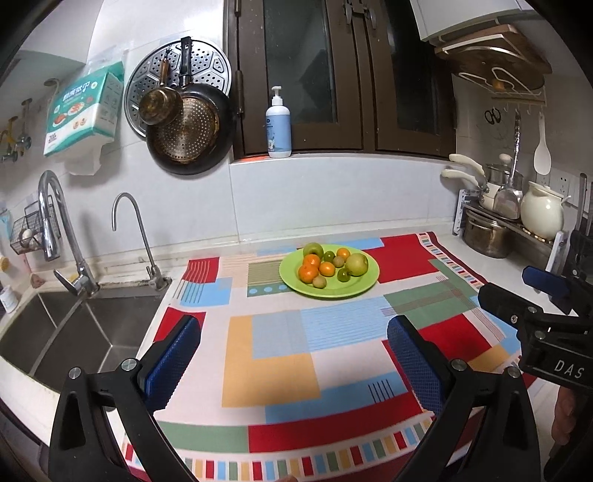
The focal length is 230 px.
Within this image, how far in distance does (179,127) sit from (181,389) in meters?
0.501

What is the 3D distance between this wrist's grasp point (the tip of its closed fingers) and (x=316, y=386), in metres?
0.192

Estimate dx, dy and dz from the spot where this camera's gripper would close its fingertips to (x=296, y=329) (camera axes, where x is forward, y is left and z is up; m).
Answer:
(0.228, -0.004, -0.092)

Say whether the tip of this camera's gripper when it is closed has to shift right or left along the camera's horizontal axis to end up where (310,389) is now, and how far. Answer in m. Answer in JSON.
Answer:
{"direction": "right", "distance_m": 0.021}

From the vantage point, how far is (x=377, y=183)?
1.892 feet

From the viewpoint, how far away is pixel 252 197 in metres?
0.549

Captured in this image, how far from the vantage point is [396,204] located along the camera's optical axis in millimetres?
612

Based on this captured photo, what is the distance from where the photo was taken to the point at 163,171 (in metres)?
0.479

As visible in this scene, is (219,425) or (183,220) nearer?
(219,425)

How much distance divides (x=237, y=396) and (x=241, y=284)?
0.269 metres

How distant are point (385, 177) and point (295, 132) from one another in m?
0.276

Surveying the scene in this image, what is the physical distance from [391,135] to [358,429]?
2.335ft

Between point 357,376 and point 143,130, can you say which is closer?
point 357,376

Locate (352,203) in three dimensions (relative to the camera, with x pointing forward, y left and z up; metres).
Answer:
(0.594, -0.159, 0.130)

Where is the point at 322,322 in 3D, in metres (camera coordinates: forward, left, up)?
(0.370, -0.048, -0.118)

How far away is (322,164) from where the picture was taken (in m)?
0.535

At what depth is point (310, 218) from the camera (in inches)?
23.48

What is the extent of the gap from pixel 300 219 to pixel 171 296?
14.59 inches

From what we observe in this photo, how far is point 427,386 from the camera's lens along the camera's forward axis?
6.4cm

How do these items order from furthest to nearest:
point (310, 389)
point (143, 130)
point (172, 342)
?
point (143, 130), point (310, 389), point (172, 342)

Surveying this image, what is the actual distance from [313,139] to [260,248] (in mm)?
330

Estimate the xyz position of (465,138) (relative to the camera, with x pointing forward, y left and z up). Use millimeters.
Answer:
(553, -603, 399)

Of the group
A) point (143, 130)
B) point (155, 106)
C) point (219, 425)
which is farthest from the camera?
point (143, 130)

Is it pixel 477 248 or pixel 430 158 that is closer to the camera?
pixel 477 248

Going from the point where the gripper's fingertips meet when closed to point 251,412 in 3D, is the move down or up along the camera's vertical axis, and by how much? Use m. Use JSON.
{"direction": "down", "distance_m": 0.161}

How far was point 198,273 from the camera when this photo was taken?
1.729ft

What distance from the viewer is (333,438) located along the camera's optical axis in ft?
0.621
